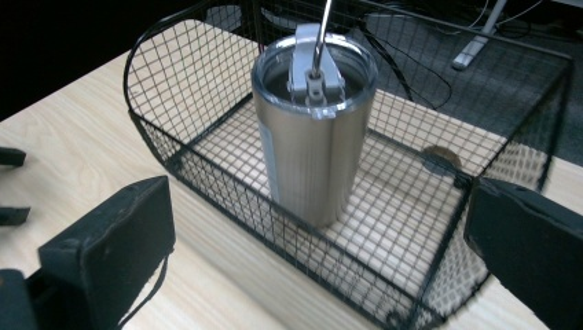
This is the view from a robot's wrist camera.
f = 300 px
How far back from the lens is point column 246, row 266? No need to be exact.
Approx. 0.31 meters
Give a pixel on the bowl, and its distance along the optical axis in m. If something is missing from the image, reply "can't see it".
can't see it
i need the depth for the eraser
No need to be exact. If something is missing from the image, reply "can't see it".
can't see it
